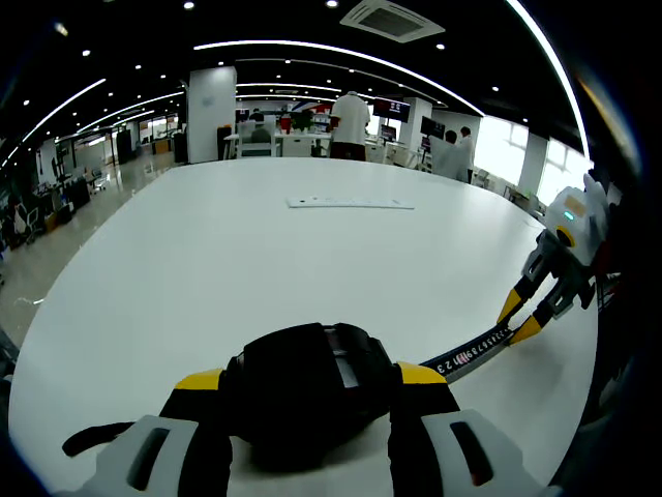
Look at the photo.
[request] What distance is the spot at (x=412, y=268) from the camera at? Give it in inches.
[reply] 10.7
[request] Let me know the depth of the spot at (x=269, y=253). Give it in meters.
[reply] 0.270
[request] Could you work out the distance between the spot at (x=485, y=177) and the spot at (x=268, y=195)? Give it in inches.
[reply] 227.7
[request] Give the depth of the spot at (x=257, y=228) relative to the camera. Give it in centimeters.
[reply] 31.7
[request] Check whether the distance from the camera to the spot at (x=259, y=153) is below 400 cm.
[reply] Yes
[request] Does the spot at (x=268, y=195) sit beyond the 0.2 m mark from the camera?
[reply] Yes
